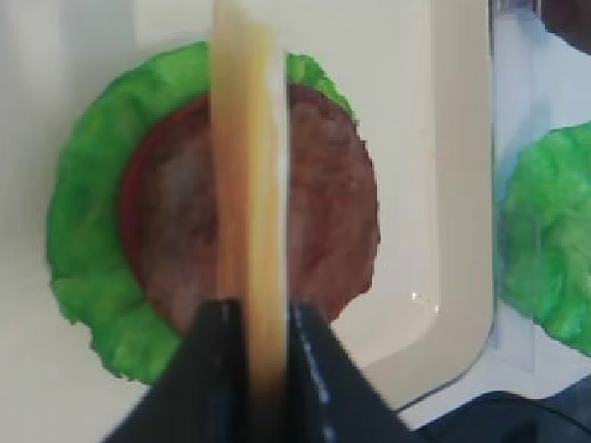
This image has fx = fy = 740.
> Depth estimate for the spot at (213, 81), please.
22.6 cm.
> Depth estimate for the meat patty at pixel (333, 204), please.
24.6 cm.
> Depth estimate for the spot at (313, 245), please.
24.5 cm.
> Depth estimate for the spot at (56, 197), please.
21.9 cm.
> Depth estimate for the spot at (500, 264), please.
35.3 cm.
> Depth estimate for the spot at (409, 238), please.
33.4 cm.
